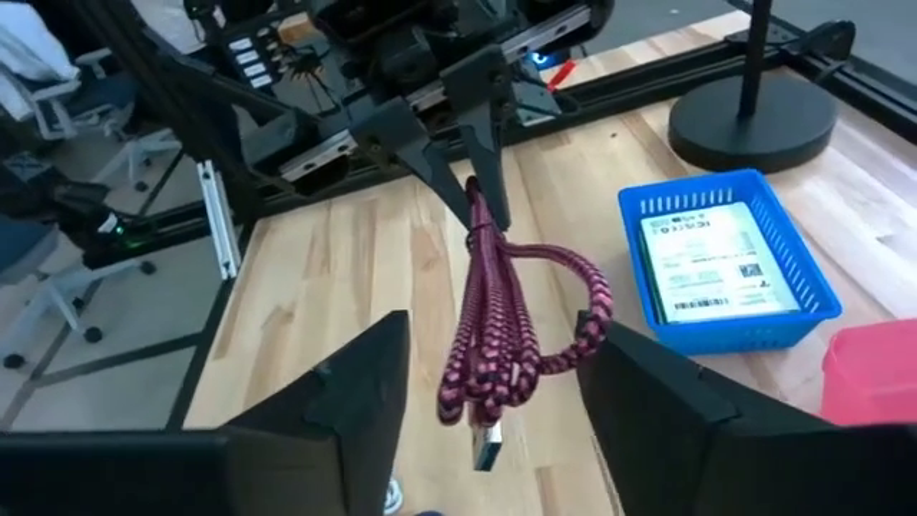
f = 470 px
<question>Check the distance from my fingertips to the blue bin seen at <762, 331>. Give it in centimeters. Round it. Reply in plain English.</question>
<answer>The gap between the jaw tips and the blue bin seen at <762, 331> is about 28 cm.</answer>
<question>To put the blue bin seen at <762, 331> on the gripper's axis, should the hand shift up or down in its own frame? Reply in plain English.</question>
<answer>For pointing at the blue bin seen at <762, 331>, the required vertical shift in the gripper frame is down.</answer>
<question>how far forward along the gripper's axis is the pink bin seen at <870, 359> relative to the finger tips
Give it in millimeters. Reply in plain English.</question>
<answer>For the fingertips to be even with the pink bin seen at <870, 359>, the arm must advance 138 mm.</answer>
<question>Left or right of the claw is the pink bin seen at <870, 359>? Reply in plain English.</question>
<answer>Aligning the TCP with the pink bin seen at <870, 359> requires a shift to the right.</answer>
